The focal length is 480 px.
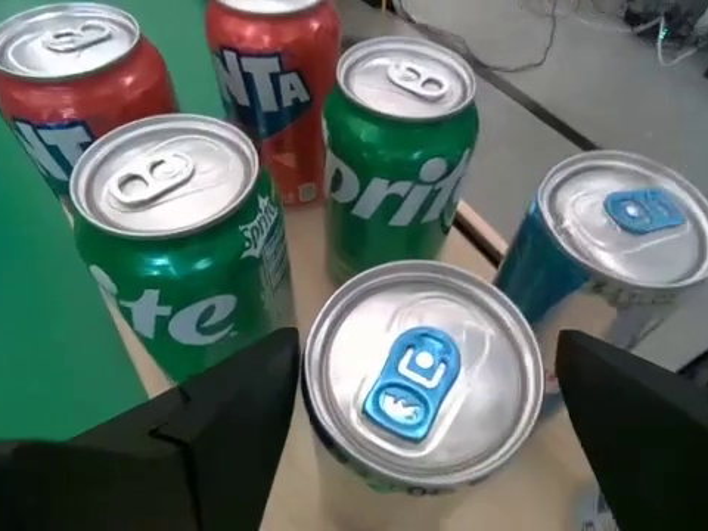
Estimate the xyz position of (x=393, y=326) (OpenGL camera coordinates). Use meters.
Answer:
(0.009, -0.014, -0.107)

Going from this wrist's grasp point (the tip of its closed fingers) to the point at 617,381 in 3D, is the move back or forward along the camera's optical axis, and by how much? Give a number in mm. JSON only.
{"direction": "back", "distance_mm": 28}

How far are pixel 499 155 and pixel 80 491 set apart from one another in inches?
71.59

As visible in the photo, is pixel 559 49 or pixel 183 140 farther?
pixel 559 49

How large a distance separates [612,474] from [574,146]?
1.936 meters

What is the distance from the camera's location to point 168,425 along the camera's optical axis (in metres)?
0.064

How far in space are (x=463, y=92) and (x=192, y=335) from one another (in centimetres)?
13.3

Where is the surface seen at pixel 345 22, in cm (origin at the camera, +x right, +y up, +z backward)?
(-3.4, 113.5, -224.1)

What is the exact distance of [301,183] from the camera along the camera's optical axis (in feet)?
0.931

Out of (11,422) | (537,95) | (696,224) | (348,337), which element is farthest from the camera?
(537,95)

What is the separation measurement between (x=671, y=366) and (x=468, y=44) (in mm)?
1656

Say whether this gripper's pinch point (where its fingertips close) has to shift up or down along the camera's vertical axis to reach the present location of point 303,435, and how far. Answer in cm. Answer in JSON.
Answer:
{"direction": "down", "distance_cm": 6.0}

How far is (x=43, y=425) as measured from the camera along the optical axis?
0.269 metres

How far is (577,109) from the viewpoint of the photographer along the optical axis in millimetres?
1916

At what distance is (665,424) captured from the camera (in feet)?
0.224

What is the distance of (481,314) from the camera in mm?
109

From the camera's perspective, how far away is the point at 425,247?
0.735 ft

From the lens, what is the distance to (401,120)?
6.71 inches

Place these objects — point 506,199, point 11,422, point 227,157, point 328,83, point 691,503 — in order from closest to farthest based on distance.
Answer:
1. point 691,503
2. point 227,157
3. point 328,83
4. point 11,422
5. point 506,199

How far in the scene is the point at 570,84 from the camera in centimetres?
202.8

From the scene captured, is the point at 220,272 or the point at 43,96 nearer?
the point at 220,272

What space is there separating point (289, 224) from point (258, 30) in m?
0.113

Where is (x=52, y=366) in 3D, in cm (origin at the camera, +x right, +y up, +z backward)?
(-17.6, -5.9, -29.0)

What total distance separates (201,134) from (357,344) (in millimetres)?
97

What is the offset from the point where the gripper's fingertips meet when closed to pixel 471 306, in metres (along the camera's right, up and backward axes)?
(0.010, 0.010, -0.002)

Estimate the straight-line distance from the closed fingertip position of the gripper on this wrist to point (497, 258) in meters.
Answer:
0.228

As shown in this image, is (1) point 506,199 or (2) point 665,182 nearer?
(2) point 665,182
